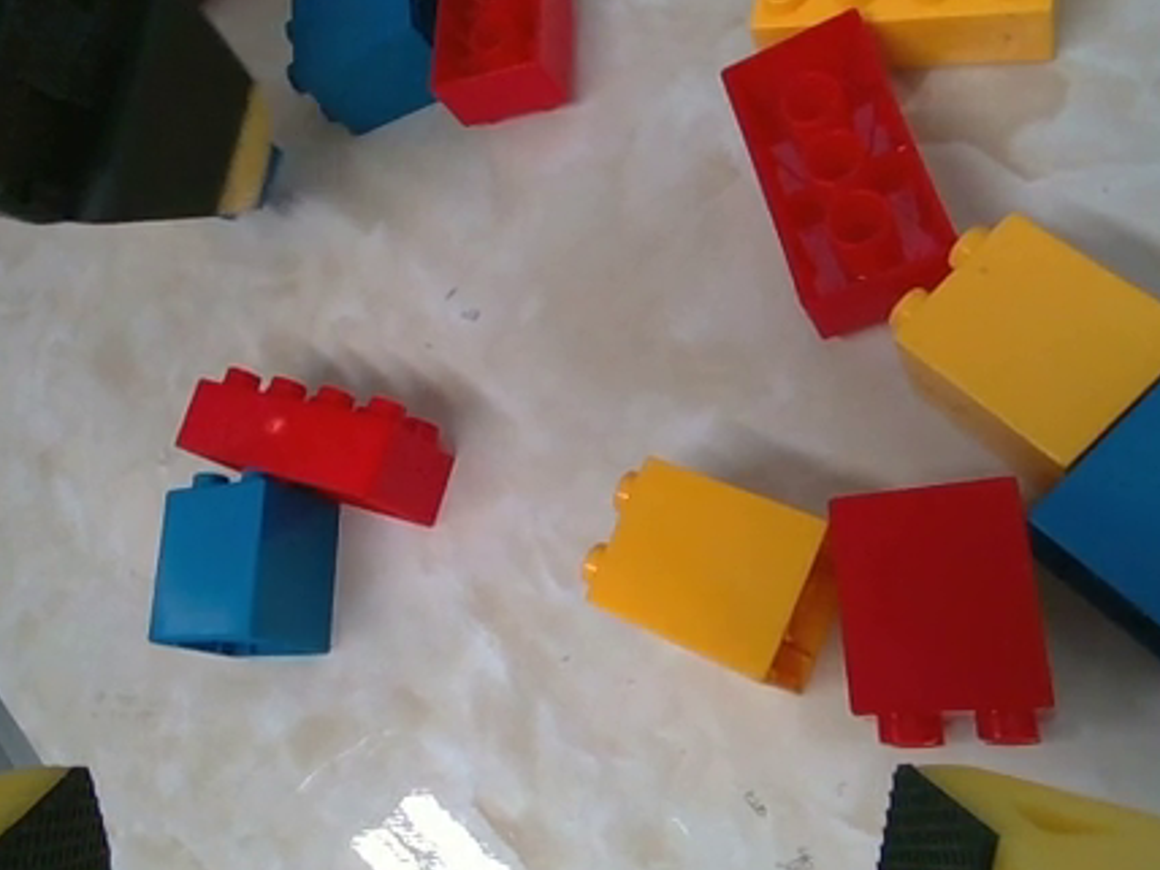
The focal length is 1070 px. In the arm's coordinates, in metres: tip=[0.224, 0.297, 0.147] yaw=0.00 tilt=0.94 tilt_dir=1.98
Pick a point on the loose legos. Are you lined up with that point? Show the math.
Loose legos: pixel (930, 600)
Where the gripper would land if lowered vertically: (829, 832)
Error right in the image ≈ 0.028 m
Error up in the image ≈ 0.036 m
Image right, in the arm's axes = (cos(yaw), sin(yaw)) = (cos(0.00), sin(0.00)) = (1.000, 0.000)
Image up, in the arm's axes = (-sin(yaw), cos(yaw)) = (0.000, 1.000)
Move = error right × image right + error up × image up = 0.028 × (1.000, 0.000) + 0.036 × (0.000, 1.000) = (0.028, 0.036) m
Target = tip + move = (0.224, 0.297) + (0.028, 0.036) = (0.252, 0.333) m
Distance to move = √(0.028² + 0.036²) = 0.046 m
Lined up (within 0.02 m)? 0.046 ≥ 0.02, so no
